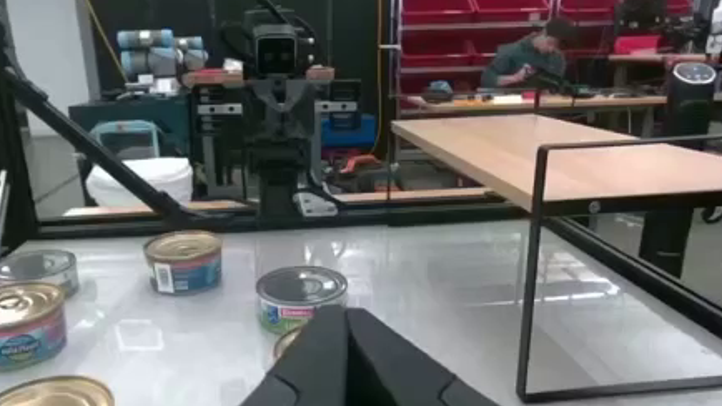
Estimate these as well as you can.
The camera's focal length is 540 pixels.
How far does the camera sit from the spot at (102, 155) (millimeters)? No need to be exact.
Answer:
695 millimetres
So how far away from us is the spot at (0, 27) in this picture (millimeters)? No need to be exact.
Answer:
645 millimetres
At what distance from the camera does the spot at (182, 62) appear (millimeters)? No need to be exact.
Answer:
2852 millimetres
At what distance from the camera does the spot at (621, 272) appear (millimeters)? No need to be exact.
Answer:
628 millimetres
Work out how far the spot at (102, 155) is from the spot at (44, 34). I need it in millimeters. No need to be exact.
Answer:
4846 millimetres
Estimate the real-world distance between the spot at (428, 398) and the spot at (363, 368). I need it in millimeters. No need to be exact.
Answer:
17 millimetres
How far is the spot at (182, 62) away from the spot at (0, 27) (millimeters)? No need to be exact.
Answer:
2327 millimetres
